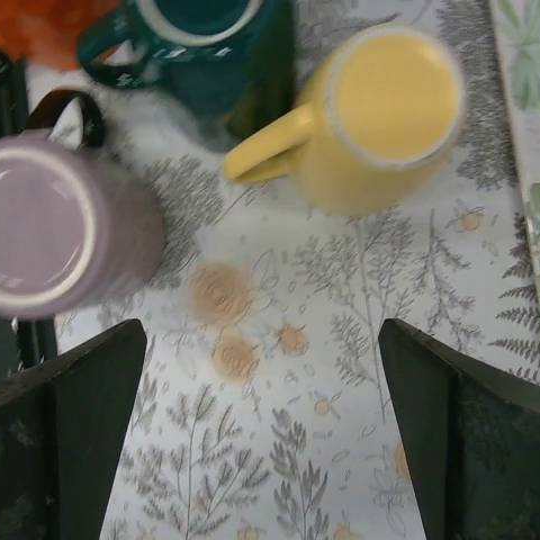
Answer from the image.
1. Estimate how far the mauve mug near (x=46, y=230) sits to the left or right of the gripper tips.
left: 95 mm
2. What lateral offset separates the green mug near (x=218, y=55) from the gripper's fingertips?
left: 15 mm
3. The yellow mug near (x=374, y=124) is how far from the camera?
169 mm
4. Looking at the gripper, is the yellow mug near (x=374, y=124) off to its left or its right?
right
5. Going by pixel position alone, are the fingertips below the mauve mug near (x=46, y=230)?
yes
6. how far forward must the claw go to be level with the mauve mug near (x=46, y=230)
60 mm
